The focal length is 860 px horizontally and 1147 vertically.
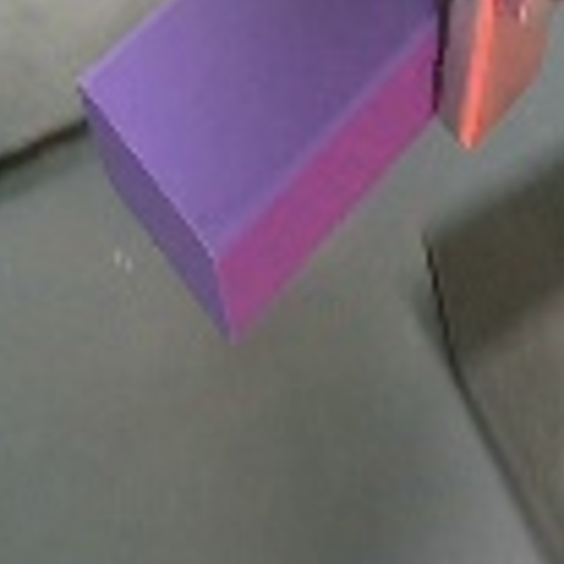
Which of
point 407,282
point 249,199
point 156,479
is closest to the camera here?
point 249,199

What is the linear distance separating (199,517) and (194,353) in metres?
0.047

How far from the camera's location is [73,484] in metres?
0.306

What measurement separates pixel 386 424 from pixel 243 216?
0.187m

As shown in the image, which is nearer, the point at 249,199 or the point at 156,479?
the point at 249,199

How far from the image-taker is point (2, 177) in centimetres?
36.2

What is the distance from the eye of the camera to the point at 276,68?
14.1cm

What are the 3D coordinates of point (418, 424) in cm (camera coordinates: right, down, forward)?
(4.9, 3.8, 30.8)

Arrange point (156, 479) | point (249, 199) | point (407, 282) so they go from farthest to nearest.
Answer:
point (407, 282)
point (156, 479)
point (249, 199)

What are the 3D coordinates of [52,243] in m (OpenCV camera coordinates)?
(-0.091, -0.012, 0.348)

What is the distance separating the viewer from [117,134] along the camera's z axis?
0.138 meters

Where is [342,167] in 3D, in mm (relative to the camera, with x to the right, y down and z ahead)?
(10, -15, 143)

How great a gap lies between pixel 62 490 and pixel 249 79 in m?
0.196

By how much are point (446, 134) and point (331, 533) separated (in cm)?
13.9

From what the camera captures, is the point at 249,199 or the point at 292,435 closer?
the point at 249,199

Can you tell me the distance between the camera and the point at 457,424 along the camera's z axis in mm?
307

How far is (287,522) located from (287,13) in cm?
17.9

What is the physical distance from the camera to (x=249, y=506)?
29.9cm

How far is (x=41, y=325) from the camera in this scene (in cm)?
33.3

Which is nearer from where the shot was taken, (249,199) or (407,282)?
(249,199)

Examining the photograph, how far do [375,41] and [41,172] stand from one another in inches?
9.76

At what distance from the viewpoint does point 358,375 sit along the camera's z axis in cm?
31.7

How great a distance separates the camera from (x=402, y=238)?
0.339 m
